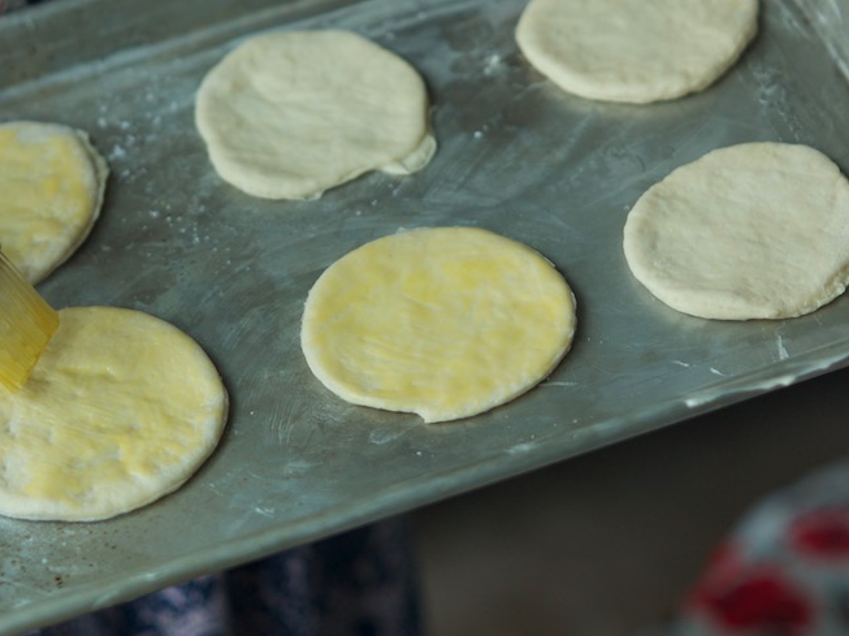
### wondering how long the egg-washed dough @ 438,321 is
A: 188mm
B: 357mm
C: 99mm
C: 99mm

